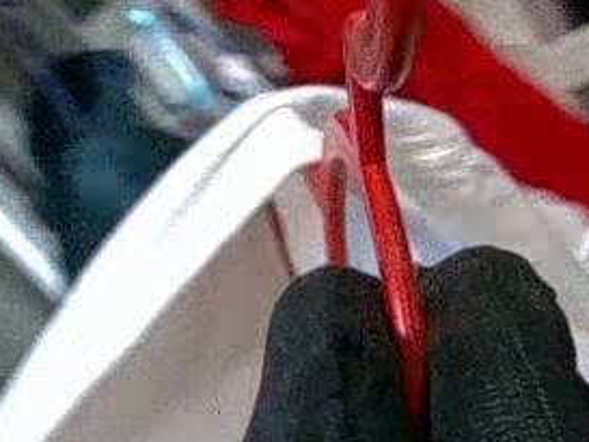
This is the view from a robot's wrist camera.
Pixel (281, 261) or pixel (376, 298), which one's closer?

pixel (376, 298)

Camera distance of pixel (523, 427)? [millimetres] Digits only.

64

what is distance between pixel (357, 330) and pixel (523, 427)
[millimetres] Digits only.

19

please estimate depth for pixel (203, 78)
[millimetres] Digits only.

673

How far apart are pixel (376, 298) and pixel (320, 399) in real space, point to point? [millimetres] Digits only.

17

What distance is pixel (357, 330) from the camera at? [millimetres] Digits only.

78

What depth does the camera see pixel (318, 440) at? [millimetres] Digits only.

65

